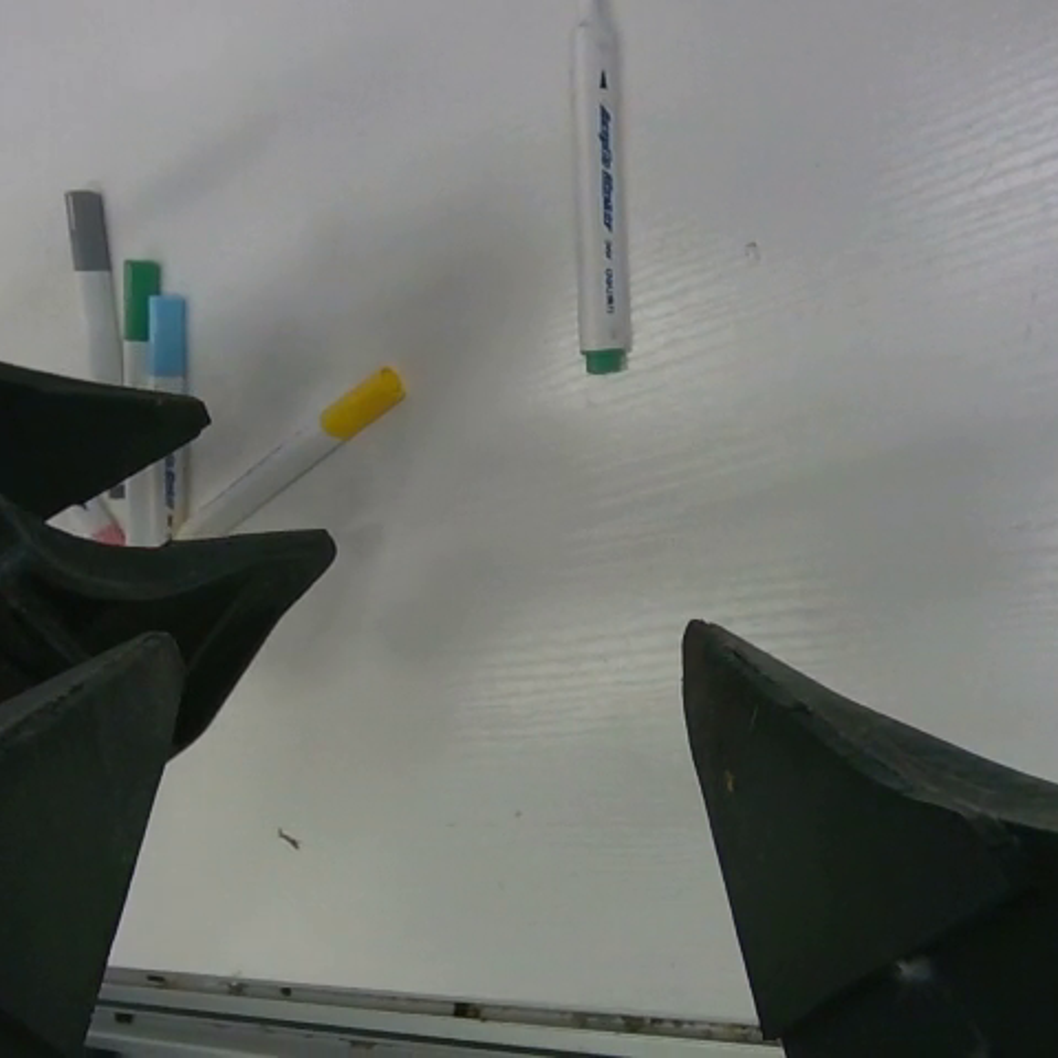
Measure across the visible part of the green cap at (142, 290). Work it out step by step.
Actual size ≈ 3.0 cm
Opposite edges: (142, 261), (142, 340)
Size in pixels = 340 − 261 = 79 px
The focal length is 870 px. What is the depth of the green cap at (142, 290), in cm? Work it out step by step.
Depth = focal length × actual size ÷ size in pixels = 870 × 3.0 ÷ 79 = 33.0 cm
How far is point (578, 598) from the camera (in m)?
0.283
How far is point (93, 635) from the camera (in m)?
0.203
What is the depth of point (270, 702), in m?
0.358
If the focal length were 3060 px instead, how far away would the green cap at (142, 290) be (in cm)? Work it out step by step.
Depth = focal length × actual size ÷ size in pixels = 3060 × 3.0 ÷ 79 = 116.2 cm
